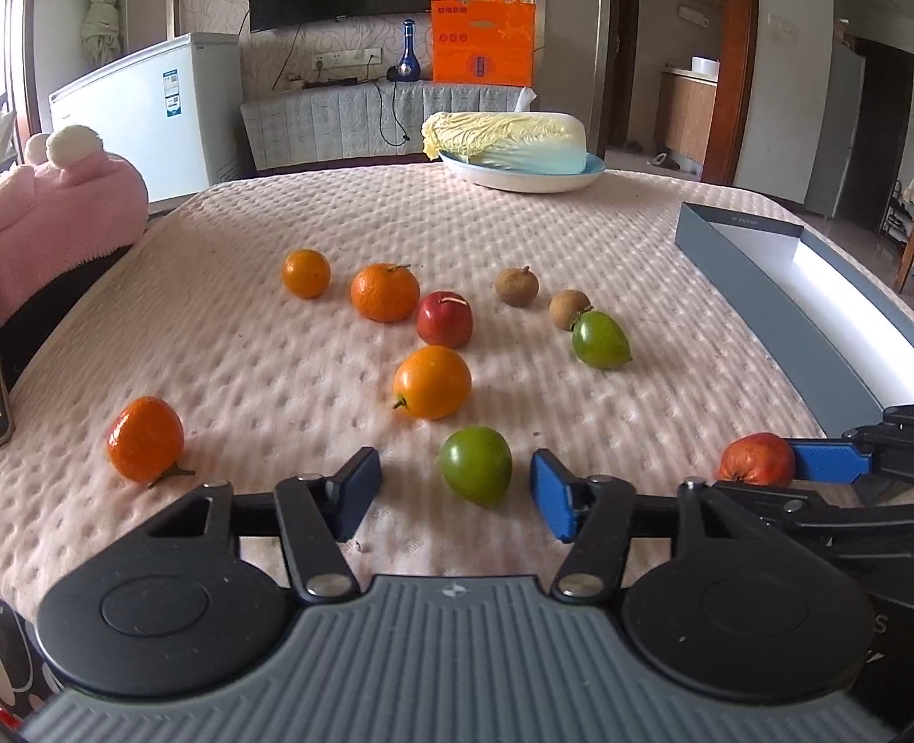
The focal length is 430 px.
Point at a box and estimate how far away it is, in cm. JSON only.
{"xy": [480, 39], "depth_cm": 133.5}
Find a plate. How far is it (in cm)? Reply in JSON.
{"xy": [518, 182], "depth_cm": 41.4}
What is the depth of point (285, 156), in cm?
160.1
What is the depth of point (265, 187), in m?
0.475
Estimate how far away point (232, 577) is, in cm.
5.5
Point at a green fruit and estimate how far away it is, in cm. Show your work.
Pixel: (474, 458)
Endpoints: (441, 449), (510, 477)
Span in pixels = sqrt((510 - 441)^2 + (477 - 449)^2) = 74 px
Physical span ≈ 2.7 cm
Distance = focal length * physical span / span in pixels = 430 * 2.7 / 74 = 15.7 cm
